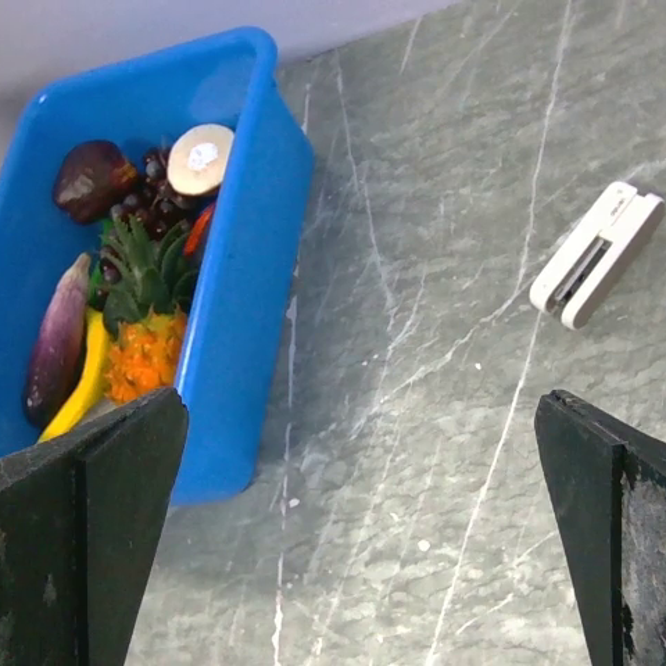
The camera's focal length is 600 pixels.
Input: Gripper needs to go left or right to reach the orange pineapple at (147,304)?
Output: left
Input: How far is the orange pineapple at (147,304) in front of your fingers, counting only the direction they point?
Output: 24.2 cm
